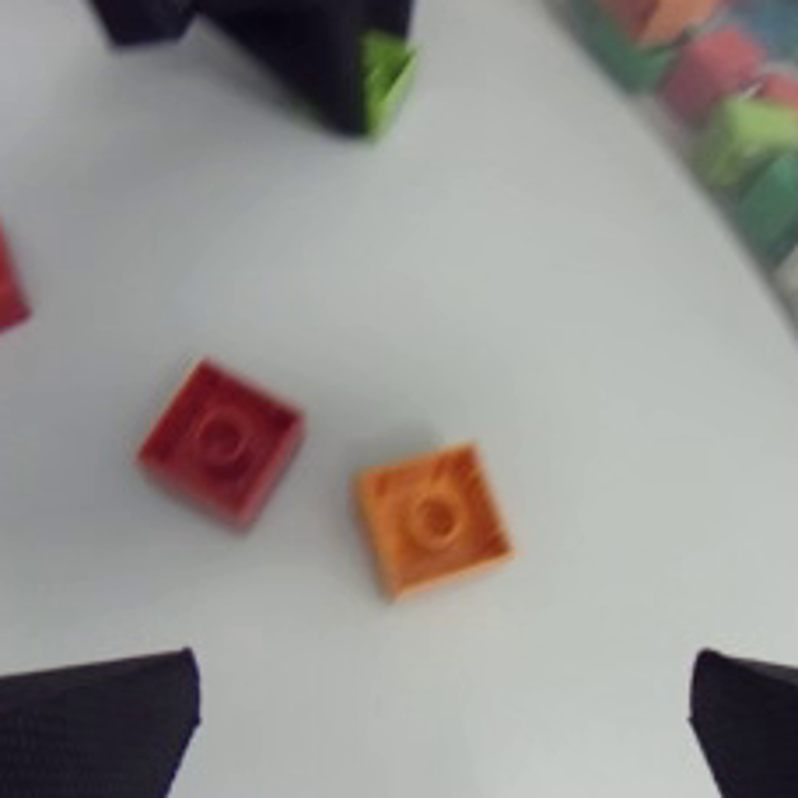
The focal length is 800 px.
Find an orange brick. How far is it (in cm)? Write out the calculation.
Location: (435, 530)
Endpoints: (410, 459), (449, 575)
Apparent span = √((449 - 410)² + (575 - 459)²) = 122 px
Physical span ≈ 3.1 cm
Depth = focal length · physical span / apparent span = 800 · 3.1 / 122 = 20.3 cm
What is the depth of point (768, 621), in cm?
22.7
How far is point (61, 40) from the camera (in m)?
0.254
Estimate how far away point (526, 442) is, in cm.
23.1
